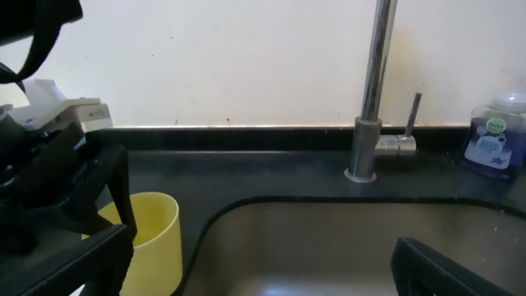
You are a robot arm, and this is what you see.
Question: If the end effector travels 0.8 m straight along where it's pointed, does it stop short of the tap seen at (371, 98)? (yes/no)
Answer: No

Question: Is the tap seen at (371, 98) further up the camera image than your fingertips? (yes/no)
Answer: Yes

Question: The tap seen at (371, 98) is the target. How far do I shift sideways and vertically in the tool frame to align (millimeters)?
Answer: 152 mm to the right, 40 mm down

